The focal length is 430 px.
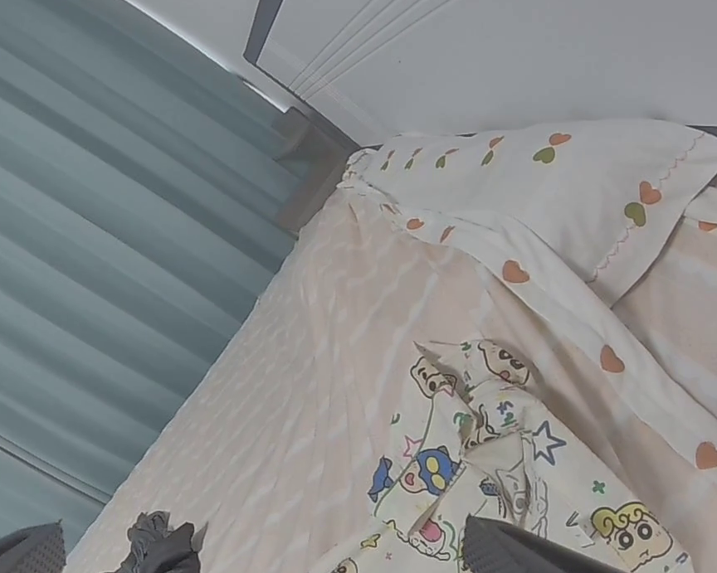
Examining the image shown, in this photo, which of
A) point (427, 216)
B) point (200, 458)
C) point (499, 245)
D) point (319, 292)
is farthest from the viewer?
point (200, 458)

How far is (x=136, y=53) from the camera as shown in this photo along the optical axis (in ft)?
4.137

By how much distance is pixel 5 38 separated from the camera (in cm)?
105.0

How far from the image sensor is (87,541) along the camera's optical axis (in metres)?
1.225

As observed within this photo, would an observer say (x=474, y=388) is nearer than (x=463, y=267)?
Yes

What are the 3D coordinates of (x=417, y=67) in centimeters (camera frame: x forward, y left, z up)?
(63.3, -10.0, 33.3)

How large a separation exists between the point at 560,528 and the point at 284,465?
474 millimetres

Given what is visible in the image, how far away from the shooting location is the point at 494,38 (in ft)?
1.507

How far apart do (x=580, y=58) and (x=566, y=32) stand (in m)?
0.032

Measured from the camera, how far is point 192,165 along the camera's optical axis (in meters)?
1.444

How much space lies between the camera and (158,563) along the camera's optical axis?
0.609 meters

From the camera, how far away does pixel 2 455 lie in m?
1.292

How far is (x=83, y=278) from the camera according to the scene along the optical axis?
1.313m

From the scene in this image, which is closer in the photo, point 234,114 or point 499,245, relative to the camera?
point 499,245

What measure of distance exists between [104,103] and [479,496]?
61.97 inches

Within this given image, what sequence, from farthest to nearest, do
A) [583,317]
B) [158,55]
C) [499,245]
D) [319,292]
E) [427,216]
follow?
[158,55] → [319,292] → [427,216] → [499,245] → [583,317]

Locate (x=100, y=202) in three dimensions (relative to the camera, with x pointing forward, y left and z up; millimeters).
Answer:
(1291, 873, 306)

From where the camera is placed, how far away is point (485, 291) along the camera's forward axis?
0.372 m

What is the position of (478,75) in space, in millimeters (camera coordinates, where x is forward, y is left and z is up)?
(550, -168, 277)

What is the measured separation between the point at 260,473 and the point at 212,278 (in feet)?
3.191

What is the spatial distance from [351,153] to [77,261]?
39.91 inches

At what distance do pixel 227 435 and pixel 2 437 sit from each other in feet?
4.133

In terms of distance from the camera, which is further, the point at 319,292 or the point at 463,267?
the point at 319,292
